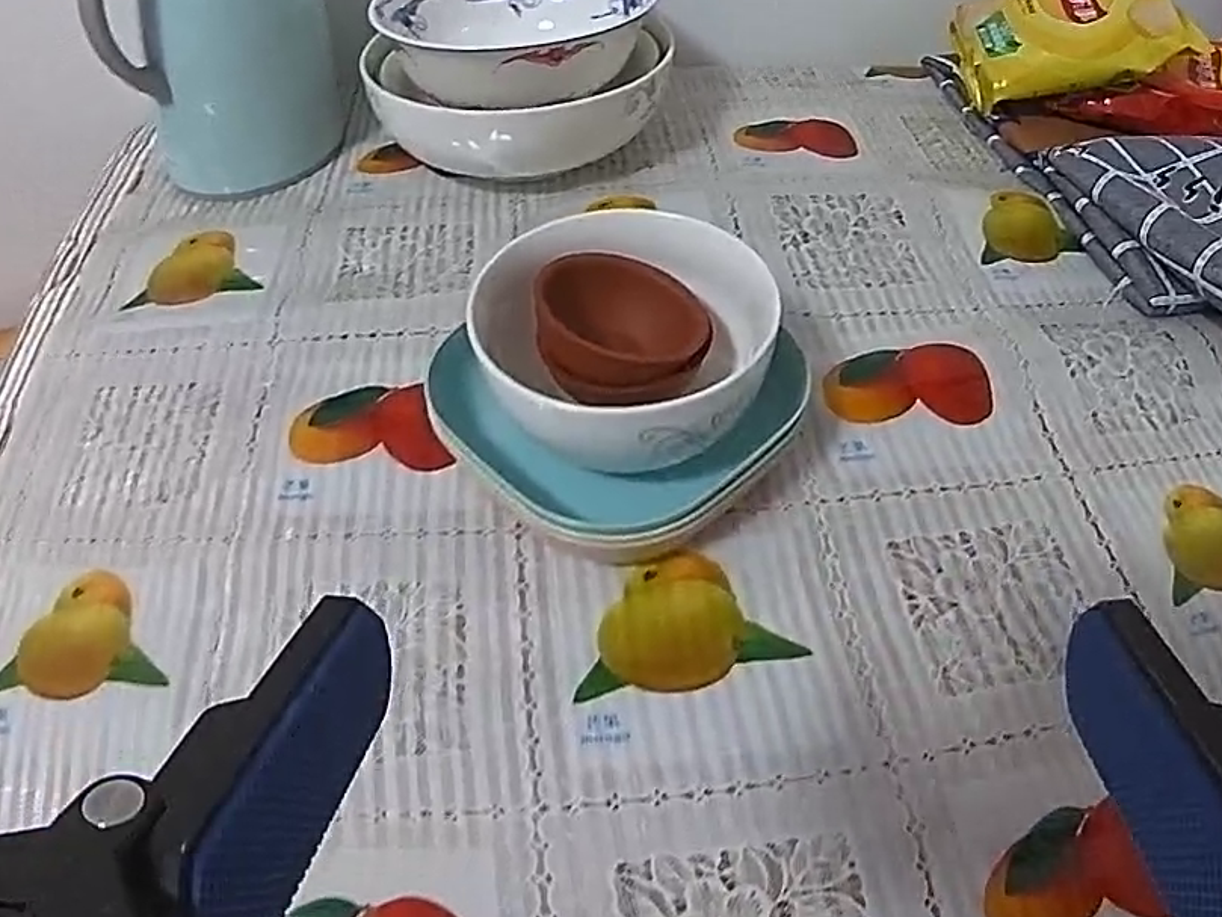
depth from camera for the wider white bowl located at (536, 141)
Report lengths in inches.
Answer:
~19.5 inches
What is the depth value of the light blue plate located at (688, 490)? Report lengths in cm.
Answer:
~35.4 centimetres
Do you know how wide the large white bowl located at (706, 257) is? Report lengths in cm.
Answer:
~11.8 centimetres
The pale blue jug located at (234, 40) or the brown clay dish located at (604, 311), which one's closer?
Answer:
the brown clay dish
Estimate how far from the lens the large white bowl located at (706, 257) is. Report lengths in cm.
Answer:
~39.4 centimetres
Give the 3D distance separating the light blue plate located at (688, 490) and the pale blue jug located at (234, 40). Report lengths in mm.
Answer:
~376 millimetres
